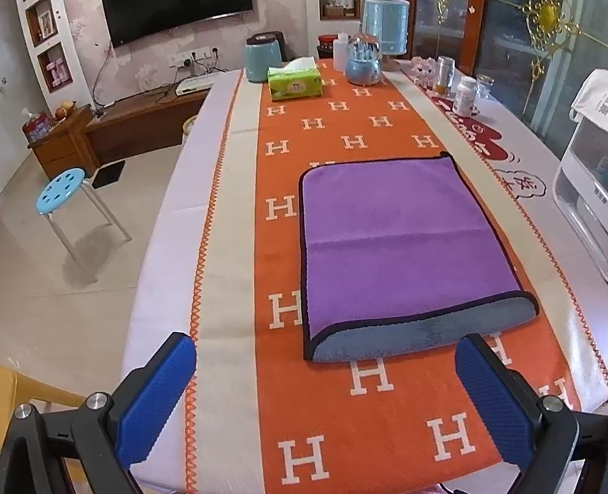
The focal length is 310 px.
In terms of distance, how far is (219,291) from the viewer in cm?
38.4

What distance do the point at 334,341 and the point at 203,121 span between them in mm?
636

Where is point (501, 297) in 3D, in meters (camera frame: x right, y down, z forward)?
(0.241, 0.063, 0.321)

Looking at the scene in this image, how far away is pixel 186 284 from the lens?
394 millimetres

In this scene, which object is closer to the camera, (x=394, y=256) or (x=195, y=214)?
(x=394, y=256)

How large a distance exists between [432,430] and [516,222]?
361mm

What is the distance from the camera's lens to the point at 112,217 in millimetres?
1422

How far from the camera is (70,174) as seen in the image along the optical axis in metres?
1.186

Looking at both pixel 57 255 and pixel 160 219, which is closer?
pixel 160 219

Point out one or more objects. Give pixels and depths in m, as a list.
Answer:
- purple towel (400, 239): 0.413 m
- green tissue box (295, 81): 0.702 m
- orange runner (375, 411): 0.277 m
- blue stool (62, 192): 1.100 m

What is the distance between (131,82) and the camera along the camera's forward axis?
197.2 centimetres

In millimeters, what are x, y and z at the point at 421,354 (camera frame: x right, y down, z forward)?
(129, 119, 311)

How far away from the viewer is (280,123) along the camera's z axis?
0.655 m

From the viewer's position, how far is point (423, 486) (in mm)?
223

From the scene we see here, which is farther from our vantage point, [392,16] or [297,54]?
[297,54]

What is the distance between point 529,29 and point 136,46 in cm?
246.5

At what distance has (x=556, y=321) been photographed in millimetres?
307

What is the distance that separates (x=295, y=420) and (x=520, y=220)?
455 mm
